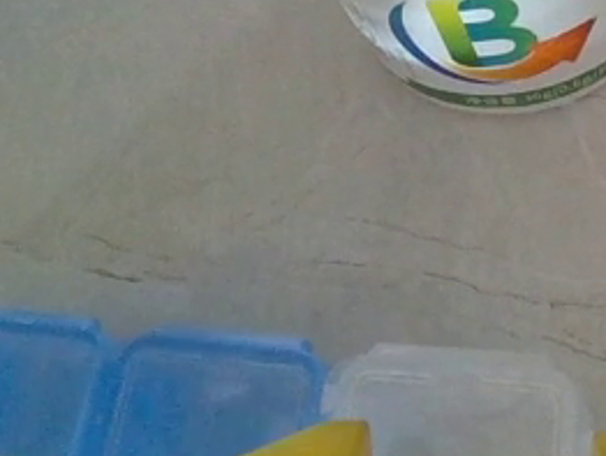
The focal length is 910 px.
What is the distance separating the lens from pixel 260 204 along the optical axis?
0.142 metres

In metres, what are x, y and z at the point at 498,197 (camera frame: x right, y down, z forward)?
(0.028, -0.004, 0.127)

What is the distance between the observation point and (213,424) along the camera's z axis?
112 mm

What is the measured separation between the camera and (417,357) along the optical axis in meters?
0.103

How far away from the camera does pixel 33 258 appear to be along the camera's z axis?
154 mm

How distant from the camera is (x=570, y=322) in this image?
0.387 feet

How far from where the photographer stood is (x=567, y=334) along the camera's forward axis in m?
0.118

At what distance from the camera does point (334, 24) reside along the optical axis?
147 millimetres

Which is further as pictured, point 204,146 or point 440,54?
point 204,146

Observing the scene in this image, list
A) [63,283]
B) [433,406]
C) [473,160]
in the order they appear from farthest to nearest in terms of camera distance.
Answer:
[63,283] → [473,160] → [433,406]

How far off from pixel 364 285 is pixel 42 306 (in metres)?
0.052

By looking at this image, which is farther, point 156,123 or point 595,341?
point 156,123

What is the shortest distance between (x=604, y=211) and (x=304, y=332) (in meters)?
0.045

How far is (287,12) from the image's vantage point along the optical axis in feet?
0.496

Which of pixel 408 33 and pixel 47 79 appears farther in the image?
pixel 47 79

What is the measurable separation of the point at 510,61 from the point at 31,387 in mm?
72

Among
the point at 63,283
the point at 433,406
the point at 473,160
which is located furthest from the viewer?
the point at 63,283

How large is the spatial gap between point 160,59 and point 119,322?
0.147 ft

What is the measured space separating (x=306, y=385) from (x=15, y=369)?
0.038 metres

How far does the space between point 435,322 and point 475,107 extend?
0.031m

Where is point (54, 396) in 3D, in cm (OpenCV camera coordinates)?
(-2.9, 2.0, 11.9)

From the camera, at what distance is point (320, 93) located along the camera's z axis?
5.66 inches

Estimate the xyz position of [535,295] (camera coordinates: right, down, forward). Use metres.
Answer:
(0.031, 0.009, 0.121)
